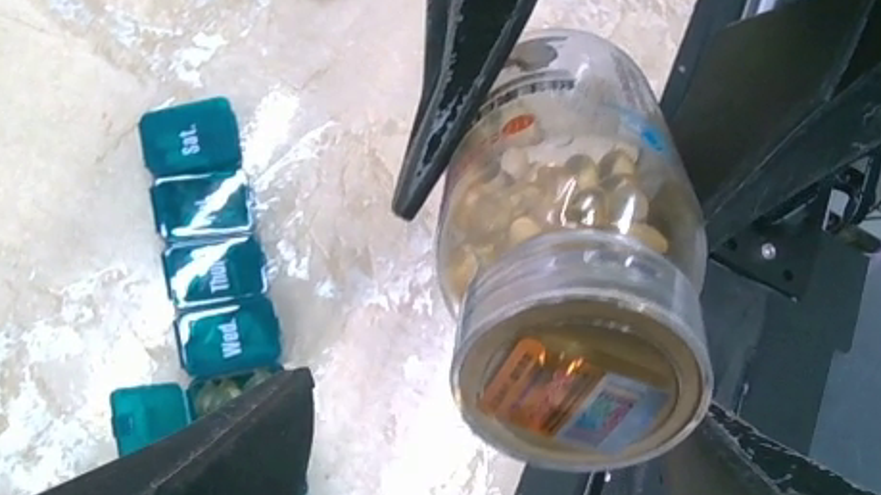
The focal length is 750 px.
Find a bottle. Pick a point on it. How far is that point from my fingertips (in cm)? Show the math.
Where the fingertips would meet: pixel (481, 388), depth ~ 14.8 cm
Bottle: pixel (572, 238), depth ~ 11.5 cm
Ahead = object depth - fingertip depth = 11.5 - 14.8 = -3.3 cm
Right of the fingertips ~ 1.6 cm
Down from the fingertips ~ -2.8 cm
Straight-line distance = sqrt(ahead**2 + right**2 + down**2) = sqrt((-3.3)**2 + 1.6**2 + (-2.8)**2) = 4.6 cm
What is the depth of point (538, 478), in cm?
37.0
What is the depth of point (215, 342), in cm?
30.7
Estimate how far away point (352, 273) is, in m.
0.356
